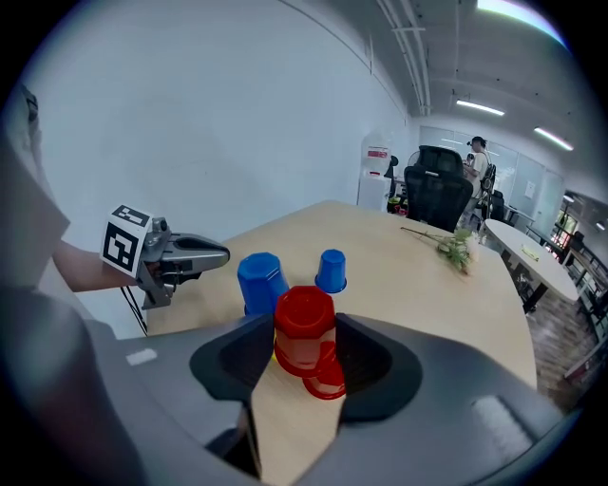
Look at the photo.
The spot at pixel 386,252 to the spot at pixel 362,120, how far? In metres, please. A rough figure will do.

1.48 meters

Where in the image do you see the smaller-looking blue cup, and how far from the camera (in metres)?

332,271, 0.28 meters

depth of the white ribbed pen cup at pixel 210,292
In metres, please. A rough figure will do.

not in this picture

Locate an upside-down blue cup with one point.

261,280

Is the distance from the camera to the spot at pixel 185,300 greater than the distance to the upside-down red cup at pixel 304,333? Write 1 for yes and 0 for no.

1

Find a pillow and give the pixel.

no pillow visible

